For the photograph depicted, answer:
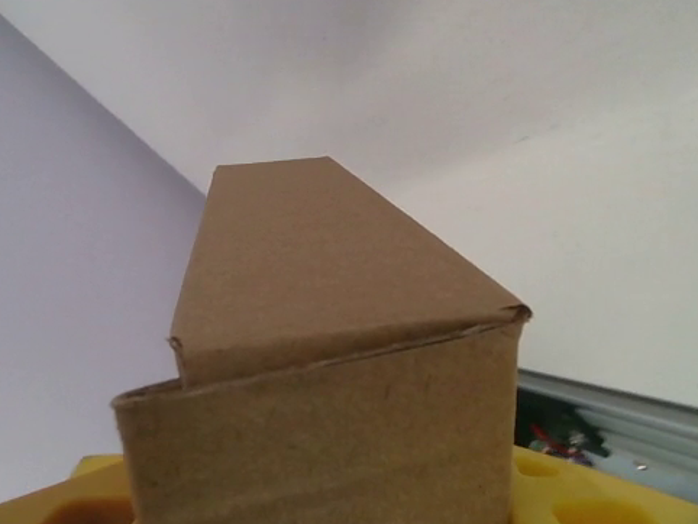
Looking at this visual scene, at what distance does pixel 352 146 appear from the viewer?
1.111ft

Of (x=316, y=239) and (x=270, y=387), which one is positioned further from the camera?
(x=316, y=239)

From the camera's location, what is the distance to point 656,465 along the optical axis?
0.409 metres

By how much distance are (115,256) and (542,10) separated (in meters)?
0.660

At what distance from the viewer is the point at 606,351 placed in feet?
1.113

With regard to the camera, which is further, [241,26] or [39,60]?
[39,60]

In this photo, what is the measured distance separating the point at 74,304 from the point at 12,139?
0.215 m

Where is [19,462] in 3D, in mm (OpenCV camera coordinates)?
(-399, 243, 680)

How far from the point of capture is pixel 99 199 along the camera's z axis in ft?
2.351

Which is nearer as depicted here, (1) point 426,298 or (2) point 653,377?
(1) point 426,298

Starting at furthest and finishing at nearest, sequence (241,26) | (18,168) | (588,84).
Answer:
1. (18,168)
2. (241,26)
3. (588,84)

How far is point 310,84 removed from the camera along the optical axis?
310 mm

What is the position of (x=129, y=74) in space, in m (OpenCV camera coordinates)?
(-0.201, -0.172, 0.512)

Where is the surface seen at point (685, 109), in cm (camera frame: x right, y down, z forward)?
(10.2, -4.6, 17.0)

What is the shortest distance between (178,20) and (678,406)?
387 mm

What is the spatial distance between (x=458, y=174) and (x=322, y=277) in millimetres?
226

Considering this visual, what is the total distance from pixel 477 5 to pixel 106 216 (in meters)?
0.638

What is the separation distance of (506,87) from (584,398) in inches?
11.34

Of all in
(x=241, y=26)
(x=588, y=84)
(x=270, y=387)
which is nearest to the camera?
(x=270, y=387)

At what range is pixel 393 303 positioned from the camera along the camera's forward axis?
63 mm

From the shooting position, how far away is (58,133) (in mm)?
700

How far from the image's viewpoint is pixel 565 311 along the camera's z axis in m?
0.332

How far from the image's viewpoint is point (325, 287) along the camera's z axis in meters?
0.069
